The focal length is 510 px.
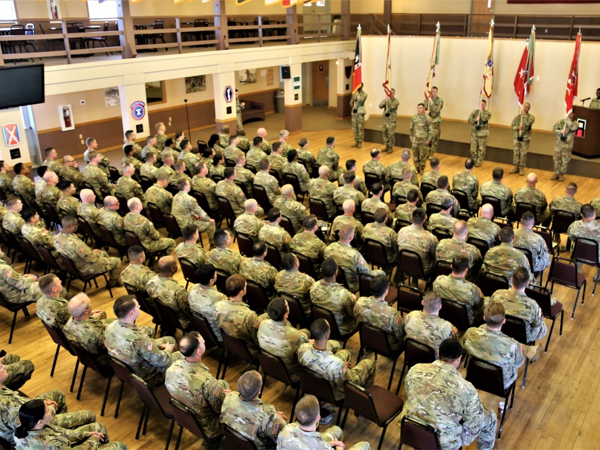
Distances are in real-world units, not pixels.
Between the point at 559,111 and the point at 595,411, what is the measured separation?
37.6 ft

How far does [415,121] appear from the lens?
1266cm

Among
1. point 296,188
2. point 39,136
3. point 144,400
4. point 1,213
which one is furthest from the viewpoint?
point 39,136

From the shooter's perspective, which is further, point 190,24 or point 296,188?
point 190,24

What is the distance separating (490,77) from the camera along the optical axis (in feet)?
43.4

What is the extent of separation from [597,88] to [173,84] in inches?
496

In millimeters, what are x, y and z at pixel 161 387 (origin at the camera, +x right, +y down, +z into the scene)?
(-1289, 1511, 4793)

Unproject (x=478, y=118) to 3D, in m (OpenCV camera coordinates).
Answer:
(4.34, -2.60, 12.39)

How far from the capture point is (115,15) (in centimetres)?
1617

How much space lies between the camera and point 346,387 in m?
4.23

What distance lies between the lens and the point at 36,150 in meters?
14.2

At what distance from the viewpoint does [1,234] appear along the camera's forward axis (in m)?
8.06

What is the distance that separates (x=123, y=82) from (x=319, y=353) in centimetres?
989

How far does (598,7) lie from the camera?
1441 cm

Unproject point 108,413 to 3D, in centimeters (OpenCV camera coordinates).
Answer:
(-194, 192, 525)

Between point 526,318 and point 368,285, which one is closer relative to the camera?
point 526,318

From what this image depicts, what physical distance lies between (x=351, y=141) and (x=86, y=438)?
42.5ft

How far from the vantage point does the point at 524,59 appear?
12793 mm

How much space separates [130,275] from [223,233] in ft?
3.84

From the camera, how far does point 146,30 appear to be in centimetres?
1242

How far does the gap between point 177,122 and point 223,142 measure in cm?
635

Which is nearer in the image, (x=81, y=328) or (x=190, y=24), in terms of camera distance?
(x=81, y=328)

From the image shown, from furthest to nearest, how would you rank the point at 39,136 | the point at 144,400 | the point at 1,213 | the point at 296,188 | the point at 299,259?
the point at 39,136
the point at 296,188
the point at 1,213
the point at 299,259
the point at 144,400
